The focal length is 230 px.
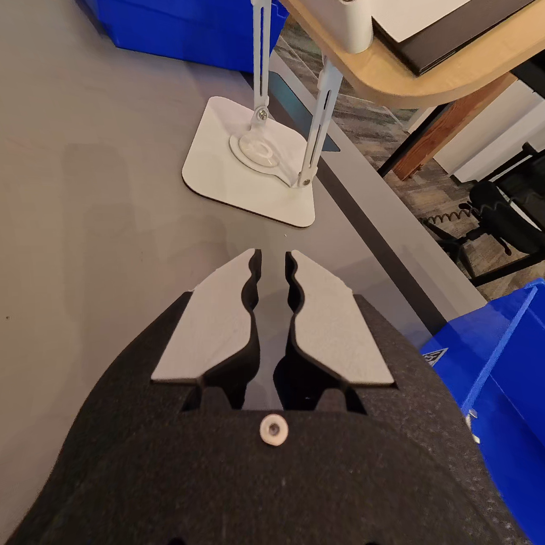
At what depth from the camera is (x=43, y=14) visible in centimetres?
29.0

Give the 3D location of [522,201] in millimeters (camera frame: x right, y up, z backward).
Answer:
(1674, 478, -1531)

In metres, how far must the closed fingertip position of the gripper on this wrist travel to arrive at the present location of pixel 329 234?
0.183

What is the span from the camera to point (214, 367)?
0.213 feet

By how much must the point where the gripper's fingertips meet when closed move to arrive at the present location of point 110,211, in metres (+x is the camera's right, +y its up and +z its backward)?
(-0.141, 0.042, -0.055)

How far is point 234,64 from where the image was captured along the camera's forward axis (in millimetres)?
419

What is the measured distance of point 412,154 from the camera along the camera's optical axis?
2.235m

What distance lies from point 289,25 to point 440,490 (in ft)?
18.402

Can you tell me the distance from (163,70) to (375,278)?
0.426m

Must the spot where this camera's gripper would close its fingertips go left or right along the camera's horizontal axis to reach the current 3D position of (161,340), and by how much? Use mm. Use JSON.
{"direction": "left", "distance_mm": 36}

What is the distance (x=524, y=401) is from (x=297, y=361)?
370mm

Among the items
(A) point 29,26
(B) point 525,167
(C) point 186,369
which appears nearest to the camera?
(C) point 186,369

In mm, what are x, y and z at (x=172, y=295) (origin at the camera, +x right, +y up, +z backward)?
(-80, -18, -184)

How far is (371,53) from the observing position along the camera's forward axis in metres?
0.140

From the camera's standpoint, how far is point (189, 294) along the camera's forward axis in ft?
0.299

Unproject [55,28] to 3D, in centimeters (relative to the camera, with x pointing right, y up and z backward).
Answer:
(-27.1, 30.4, -28.6)

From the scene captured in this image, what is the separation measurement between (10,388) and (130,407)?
132mm

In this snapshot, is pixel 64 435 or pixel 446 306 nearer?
pixel 64 435

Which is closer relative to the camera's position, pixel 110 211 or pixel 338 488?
pixel 338 488

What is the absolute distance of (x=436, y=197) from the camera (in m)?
2.571

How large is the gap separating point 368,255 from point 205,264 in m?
0.221

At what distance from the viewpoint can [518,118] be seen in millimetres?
2541

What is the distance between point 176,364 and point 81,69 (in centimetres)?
38.8

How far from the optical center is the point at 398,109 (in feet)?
12.502

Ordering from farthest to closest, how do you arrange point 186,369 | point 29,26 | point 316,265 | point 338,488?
1. point 29,26
2. point 316,265
3. point 186,369
4. point 338,488

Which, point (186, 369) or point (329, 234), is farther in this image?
point (329, 234)

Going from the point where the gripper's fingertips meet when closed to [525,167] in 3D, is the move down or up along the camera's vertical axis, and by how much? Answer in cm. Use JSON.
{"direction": "up", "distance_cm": 66.7}
